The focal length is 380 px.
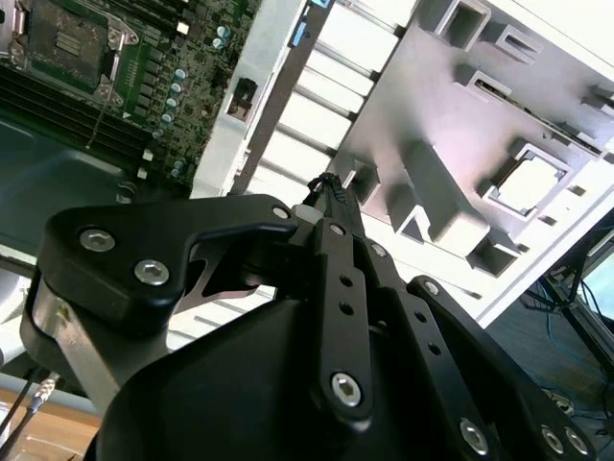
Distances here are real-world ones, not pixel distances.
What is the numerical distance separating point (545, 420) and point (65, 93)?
393 millimetres

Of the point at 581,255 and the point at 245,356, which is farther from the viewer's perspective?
the point at 581,255

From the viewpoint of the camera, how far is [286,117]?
35.5 cm

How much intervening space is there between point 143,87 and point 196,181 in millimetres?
167

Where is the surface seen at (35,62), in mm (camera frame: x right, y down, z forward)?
(-227, -138, 315)

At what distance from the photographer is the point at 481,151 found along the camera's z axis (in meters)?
0.36

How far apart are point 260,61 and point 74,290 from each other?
5.29 inches

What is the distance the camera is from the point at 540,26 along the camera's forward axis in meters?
0.30

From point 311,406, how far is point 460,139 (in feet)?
1.13

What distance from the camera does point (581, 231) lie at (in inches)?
16.07

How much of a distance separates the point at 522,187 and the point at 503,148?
42mm

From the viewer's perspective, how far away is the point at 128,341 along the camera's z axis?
73 mm

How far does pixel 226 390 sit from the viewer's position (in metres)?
0.06

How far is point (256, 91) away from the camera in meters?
0.18

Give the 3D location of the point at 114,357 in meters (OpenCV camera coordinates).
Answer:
(-0.035, 0.024, 0.069)

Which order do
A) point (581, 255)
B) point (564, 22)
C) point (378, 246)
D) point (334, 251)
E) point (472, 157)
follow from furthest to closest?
1. point (581, 255)
2. point (472, 157)
3. point (564, 22)
4. point (378, 246)
5. point (334, 251)

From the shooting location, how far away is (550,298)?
114.2cm

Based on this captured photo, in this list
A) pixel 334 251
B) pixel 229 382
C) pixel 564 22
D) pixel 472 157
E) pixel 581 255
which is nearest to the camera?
pixel 229 382

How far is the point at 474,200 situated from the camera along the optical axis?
386mm

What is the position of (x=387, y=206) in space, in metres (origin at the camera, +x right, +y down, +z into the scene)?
(0.085, -0.022, 0.396)

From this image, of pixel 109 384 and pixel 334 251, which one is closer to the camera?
pixel 109 384

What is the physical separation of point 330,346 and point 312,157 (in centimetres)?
31.4

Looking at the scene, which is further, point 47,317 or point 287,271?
point 287,271
